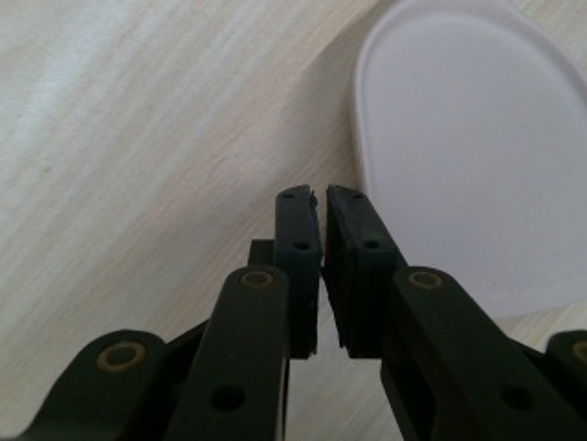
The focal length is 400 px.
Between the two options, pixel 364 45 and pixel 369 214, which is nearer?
pixel 369 214

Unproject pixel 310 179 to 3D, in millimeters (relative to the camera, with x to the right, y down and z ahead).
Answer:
(6, -14, 130)

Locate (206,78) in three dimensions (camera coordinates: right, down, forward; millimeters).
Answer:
(-27, -44, 122)

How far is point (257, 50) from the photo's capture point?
0.411 ft

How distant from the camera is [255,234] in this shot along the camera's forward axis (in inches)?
5.02

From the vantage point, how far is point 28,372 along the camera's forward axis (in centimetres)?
11.6

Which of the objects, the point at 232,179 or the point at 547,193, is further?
the point at 547,193

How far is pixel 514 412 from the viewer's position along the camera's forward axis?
48 mm

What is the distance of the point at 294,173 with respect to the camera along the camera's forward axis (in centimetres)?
12.9

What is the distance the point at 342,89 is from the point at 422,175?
4.0 cm

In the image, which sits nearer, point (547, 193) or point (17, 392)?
point (17, 392)

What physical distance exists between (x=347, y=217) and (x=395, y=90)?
0.064 m

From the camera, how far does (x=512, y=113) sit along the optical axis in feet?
0.471

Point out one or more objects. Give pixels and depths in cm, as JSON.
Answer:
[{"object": "spatula blade", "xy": [490, 157], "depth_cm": 14.3}]

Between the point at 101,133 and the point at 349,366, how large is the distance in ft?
0.357

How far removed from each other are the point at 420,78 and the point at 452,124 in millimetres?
22

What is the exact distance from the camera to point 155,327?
12.3 centimetres

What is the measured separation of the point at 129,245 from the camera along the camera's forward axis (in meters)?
0.120
